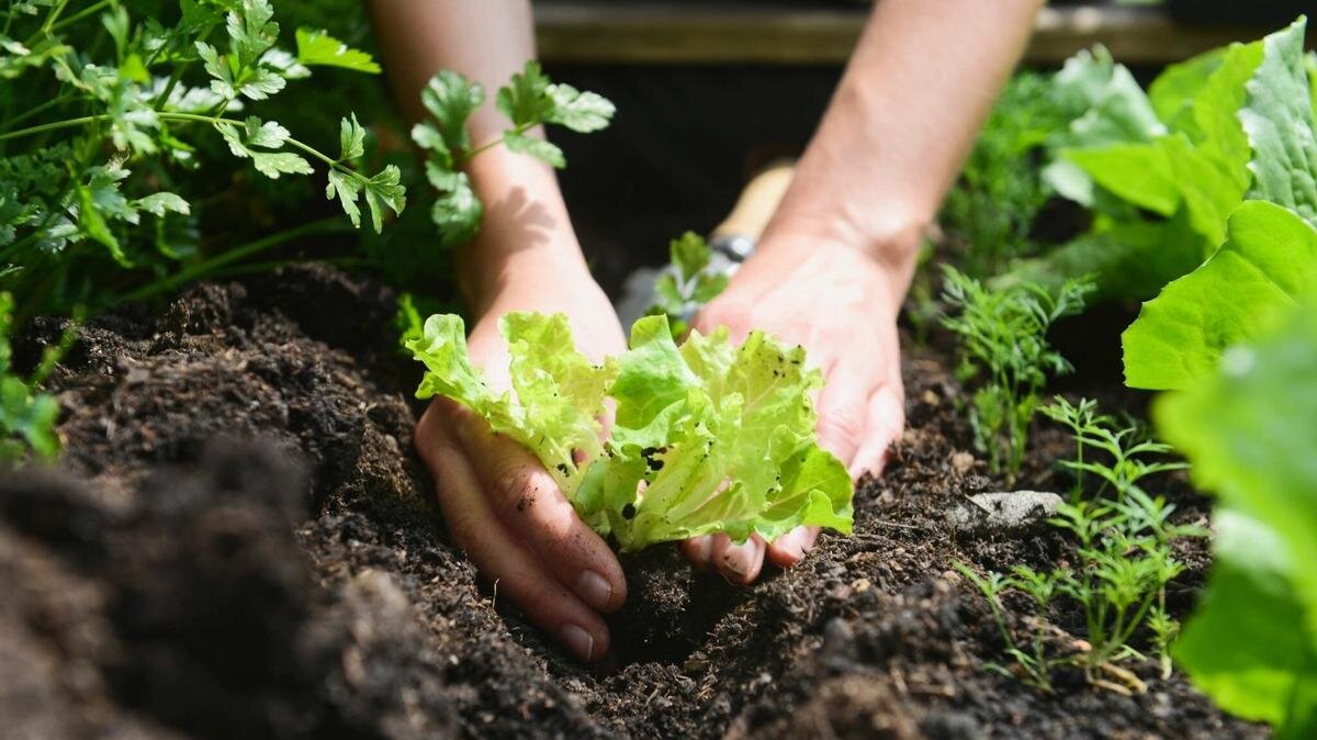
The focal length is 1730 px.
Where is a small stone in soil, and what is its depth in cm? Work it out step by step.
Position in the image: (1002, 511)
Endpoints: (947, 519), (1060, 502)
Apparent size = √((1060 - 947)² + (519 - 502)²) = 114 px
Actual size ≈ 4.2 cm
Distance from the camera = focal length · actual size / apparent size = 1730 · 4.2 / 114 = 63.7 cm
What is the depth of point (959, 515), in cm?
63.9
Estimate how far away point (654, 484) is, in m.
0.605
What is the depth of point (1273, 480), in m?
0.441
